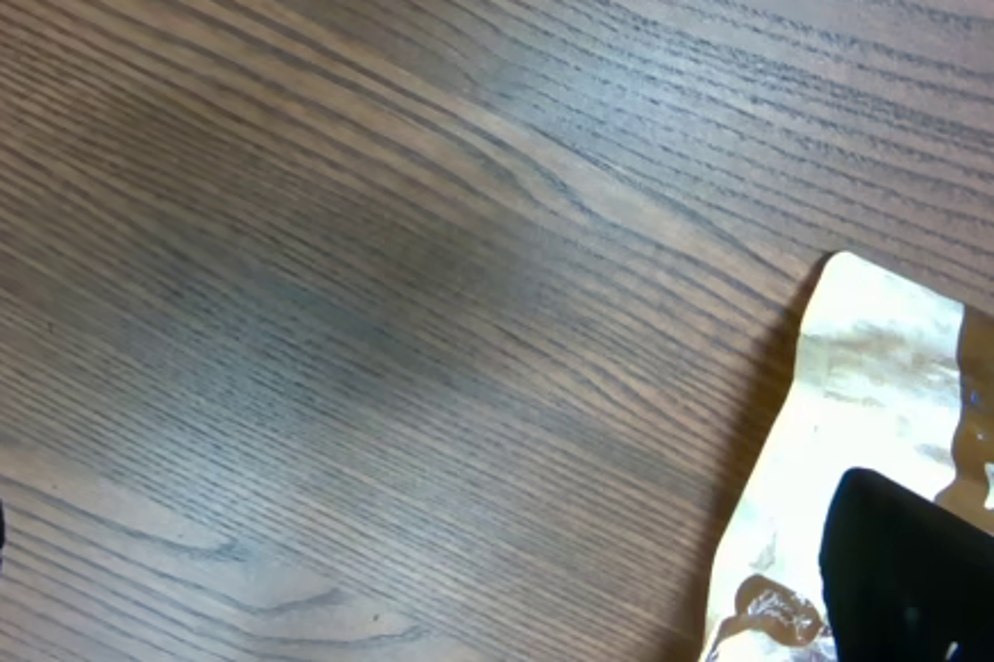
From the end effector fingertips to the beige snack pouch at pixel (942, 399) it is 21cm.
